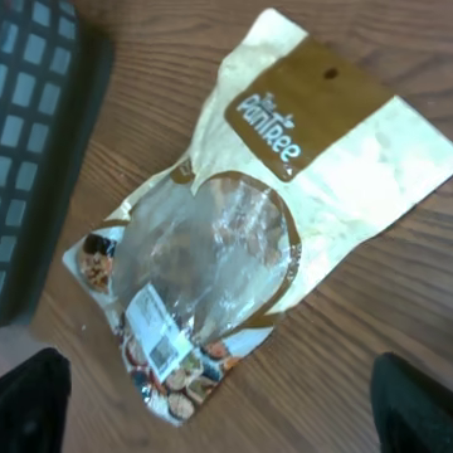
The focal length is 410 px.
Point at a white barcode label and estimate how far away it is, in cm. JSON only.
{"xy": [164, 341], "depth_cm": 23.9}
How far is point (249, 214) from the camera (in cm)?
21.4
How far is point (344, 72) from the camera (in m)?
0.204
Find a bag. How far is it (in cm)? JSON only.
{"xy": [315, 157], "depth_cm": 19.3}
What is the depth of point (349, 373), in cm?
19.4
